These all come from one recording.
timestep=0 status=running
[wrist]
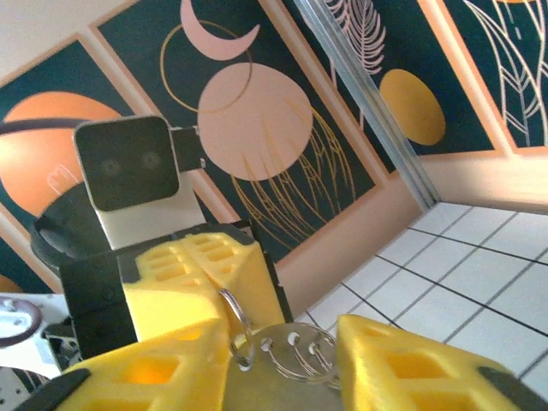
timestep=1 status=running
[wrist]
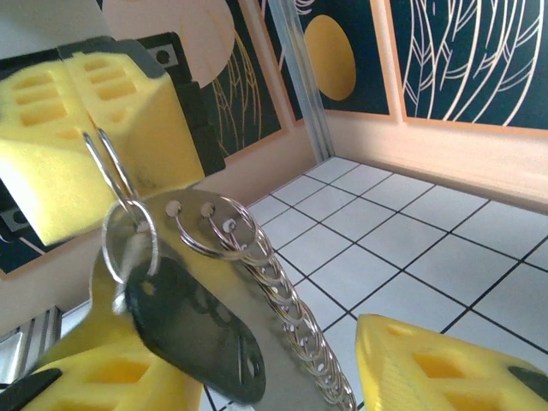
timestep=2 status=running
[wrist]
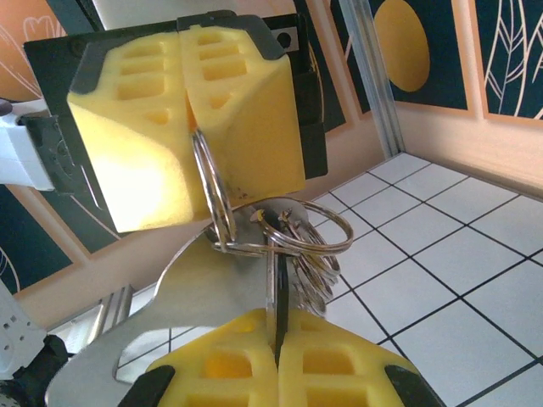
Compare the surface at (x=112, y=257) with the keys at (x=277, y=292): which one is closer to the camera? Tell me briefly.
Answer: The keys at (x=277, y=292).
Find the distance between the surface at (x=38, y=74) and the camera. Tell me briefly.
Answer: Approximately 110 mm.
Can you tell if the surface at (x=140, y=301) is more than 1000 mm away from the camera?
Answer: No.
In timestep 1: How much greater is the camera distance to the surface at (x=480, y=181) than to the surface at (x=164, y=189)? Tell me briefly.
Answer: By about 473 mm.
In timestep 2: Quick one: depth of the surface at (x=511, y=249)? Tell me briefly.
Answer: About 434 mm from the camera.
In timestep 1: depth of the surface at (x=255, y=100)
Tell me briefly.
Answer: Maybe 789 mm.
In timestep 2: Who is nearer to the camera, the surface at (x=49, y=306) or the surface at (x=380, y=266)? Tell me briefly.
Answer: The surface at (x=380, y=266), I think.
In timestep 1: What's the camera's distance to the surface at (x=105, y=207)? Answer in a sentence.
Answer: That's 79 mm.
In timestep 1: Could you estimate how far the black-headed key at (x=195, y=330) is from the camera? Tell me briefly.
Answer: Depth: 69 mm.
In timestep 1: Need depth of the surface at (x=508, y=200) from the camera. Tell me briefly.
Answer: 530 mm, roughly.
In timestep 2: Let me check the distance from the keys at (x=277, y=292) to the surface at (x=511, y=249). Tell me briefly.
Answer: approx 474 mm
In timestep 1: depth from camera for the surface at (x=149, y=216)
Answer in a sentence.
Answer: It's about 73 mm away.
